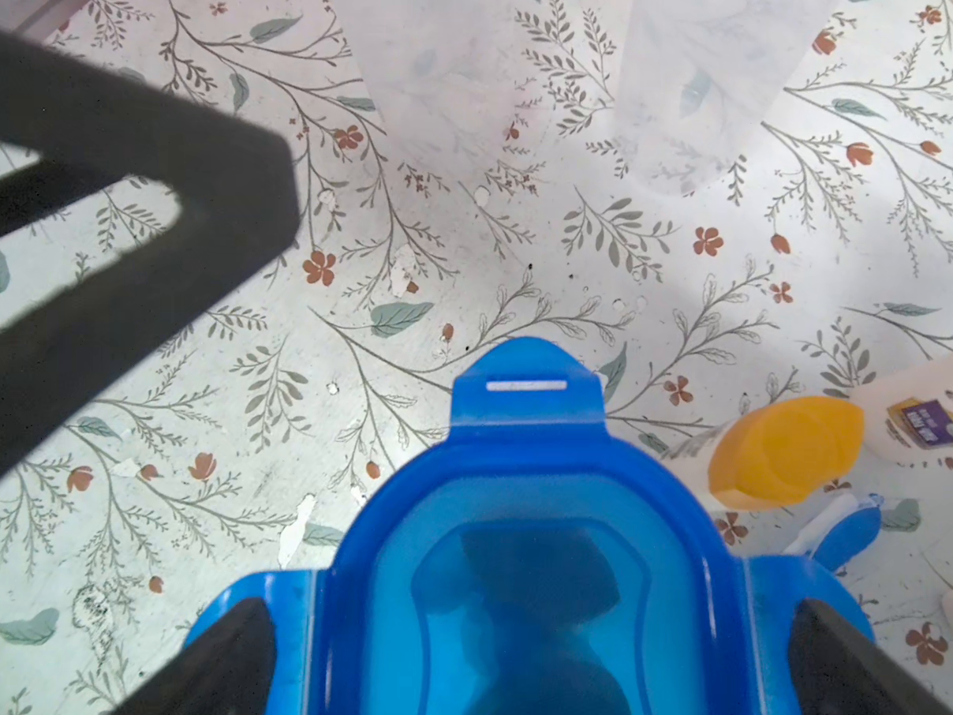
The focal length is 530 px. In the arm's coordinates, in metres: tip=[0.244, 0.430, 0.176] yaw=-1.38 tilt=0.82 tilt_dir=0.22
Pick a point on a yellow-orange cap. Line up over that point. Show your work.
Yellow-orange cap: pixel (794, 444)
Spot straight below the gripper: (544, 579)
Offset right in the picture ≈ 0.066 m
Offset up in the picture ≈ 0.037 m
Picture right, in the arm's axes = (cos(yaw), sin(yaw)) = (cos(-1.38), sin(-1.38)) = (0.190, -0.982)
Picture up, in the arm's axes = (-sin(yaw), cos(yaw)) = (0.982, 0.190)
Move = offset right × picture right + offset up × picture up = 0.066 × (0.190, -0.982) + 0.037 × (0.982, 0.190) = (0.049, -0.058) m
Goal = tip + move = (0.244, 0.430) + (0.049, -0.058) = (0.293, 0.372) m
Distance to move = √(0.049² + (-0.058)²) = 0.076 m
Lined up already (within 0.02 m)? 0.076 ≥ 0.02, so no
